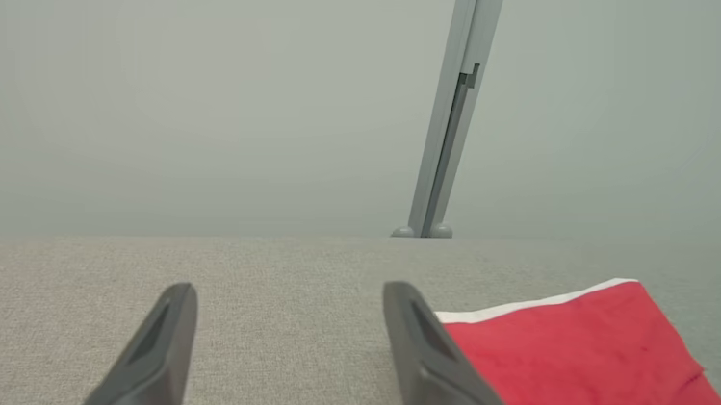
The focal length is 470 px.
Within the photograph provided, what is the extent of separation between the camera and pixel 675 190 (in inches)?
36.08

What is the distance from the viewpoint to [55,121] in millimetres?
615

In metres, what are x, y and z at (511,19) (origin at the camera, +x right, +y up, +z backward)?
(0.209, 0.255, -0.729)

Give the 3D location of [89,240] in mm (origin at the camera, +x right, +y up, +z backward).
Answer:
(-252, -33, -411)

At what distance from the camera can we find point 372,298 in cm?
36.8

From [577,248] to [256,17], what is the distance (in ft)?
1.57

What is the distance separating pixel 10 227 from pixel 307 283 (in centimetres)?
55.5

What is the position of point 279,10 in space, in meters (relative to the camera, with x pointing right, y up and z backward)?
(-0.107, 0.250, -0.641)

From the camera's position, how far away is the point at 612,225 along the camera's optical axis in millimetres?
920

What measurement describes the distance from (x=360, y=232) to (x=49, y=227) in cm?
48.9

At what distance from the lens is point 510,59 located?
753 millimetres

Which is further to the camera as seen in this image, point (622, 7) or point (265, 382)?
point (622, 7)

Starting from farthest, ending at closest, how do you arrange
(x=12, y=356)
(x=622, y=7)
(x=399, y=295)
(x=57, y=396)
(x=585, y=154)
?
(x=585, y=154) > (x=622, y=7) > (x=12, y=356) > (x=57, y=396) > (x=399, y=295)

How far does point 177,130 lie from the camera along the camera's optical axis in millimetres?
664

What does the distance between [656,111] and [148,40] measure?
78.5cm

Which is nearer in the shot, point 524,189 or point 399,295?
point 399,295

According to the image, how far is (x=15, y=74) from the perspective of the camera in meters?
0.58

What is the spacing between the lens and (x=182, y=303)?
89 millimetres

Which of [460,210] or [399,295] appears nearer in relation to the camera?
[399,295]

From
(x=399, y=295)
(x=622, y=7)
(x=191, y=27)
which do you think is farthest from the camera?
(x=622, y=7)

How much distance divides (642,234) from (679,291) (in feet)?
1.69

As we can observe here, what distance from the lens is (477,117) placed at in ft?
2.56

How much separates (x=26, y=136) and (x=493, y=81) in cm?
67.6
